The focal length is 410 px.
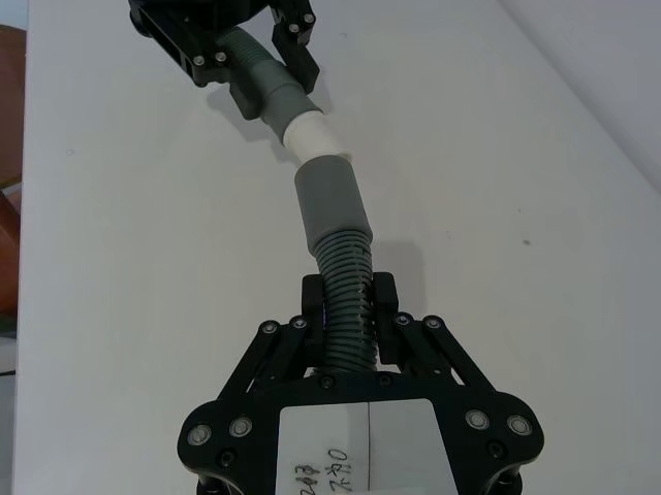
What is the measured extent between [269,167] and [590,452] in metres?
0.290

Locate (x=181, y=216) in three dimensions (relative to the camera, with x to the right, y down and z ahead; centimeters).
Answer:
(-11.1, -2.4, 30.7)

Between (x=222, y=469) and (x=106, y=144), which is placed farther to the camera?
(x=106, y=144)

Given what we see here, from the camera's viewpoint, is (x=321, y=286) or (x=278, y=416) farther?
(x=321, y=286)

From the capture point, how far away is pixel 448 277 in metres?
0.289

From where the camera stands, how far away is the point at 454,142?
351 millimetres

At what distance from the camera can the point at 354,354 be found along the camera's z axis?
0.512 feet

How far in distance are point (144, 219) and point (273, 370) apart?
218 millimetres

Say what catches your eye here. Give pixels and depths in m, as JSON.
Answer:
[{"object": "white label", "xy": [368, 452], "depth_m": 0.100}]

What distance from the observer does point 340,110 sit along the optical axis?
1.202 feet

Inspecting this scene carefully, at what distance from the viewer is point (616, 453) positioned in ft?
0.790

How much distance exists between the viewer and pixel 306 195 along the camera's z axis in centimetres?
19.0

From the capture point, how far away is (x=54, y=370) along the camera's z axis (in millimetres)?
261

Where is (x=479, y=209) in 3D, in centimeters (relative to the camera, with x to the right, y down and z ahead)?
(11.9, -3.0, 31.7)

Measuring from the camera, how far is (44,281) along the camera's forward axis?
0.290 metres

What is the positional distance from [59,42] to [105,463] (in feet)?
1.291

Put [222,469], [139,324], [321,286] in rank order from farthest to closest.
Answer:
[139,324] → [321,286] → [222,469]

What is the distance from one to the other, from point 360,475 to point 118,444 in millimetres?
208
